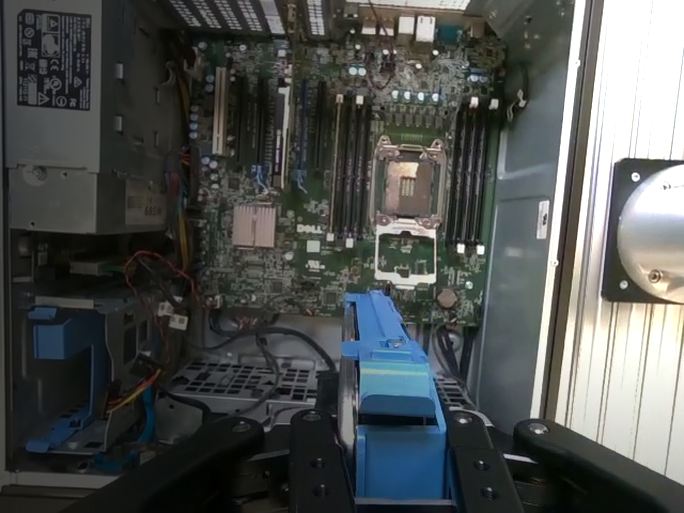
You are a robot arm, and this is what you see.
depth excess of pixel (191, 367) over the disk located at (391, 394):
350 mm
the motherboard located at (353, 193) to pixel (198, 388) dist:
246 mm
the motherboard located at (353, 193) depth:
442 mm
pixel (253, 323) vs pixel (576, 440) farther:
pixel (253, 323)
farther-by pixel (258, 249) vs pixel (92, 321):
101 mm
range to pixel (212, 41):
430 mm
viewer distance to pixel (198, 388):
403 mm
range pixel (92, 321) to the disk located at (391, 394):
332 mm
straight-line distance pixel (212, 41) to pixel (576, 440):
464 mm
